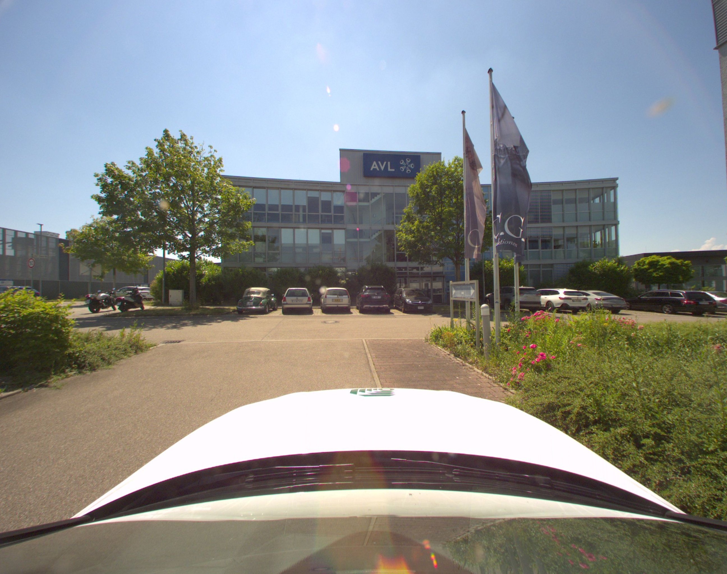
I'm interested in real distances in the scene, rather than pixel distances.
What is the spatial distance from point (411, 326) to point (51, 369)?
9.84 meters

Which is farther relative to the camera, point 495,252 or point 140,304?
point 140,304

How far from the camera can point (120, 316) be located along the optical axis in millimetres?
12773

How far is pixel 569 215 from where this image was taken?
26.7m

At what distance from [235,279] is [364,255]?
41.7ft

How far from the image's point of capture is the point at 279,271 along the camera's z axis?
71.7ft

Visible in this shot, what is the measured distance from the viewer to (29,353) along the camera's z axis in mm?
4650

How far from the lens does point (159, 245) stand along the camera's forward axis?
14.3m

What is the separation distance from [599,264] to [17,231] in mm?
67040

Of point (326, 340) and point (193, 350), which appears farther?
point (326, 340)

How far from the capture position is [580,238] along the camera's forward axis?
2643cm

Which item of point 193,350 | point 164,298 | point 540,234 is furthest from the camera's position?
point 540,234

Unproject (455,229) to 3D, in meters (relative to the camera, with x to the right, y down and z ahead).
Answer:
(5.27, -3.37, 16.48)

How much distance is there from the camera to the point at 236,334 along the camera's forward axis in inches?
351

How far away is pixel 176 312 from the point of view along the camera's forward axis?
14018 millimetres

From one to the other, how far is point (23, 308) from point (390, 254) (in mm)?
28163

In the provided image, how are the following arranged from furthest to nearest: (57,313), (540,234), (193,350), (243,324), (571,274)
(540,234), (571,274), (243,324), (193,350), (57,313)

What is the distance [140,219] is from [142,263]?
1260 centimetres

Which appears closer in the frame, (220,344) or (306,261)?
(220,344)

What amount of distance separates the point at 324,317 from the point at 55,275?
51.9 metres

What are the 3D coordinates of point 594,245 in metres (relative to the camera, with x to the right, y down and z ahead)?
(21.76, -3.76, 26.24)

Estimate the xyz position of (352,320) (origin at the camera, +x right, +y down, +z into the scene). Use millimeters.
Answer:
(-790, 1643, 12968)

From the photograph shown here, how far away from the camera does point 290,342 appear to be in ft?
24.7
